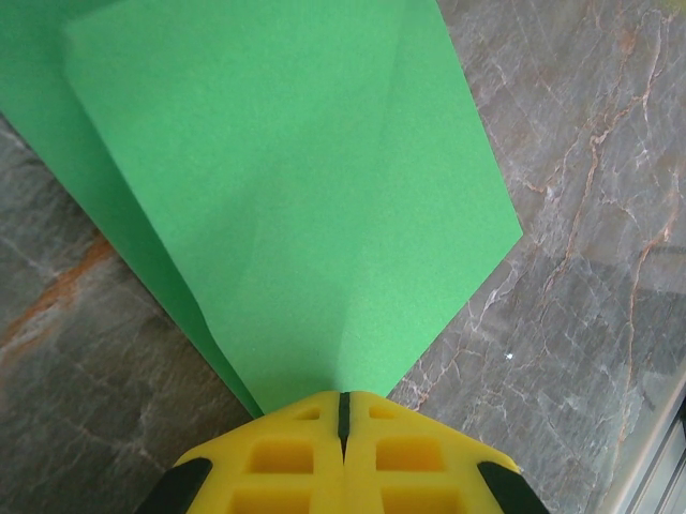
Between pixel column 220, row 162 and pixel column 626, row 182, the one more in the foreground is pixel column 220, row 162.
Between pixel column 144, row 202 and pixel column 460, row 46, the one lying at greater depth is pixel column 460, row 46.
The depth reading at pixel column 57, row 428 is 0.065 m.
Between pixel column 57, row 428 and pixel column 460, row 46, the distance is 0.121 m.
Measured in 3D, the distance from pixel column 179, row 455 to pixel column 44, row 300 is 0.036 m.
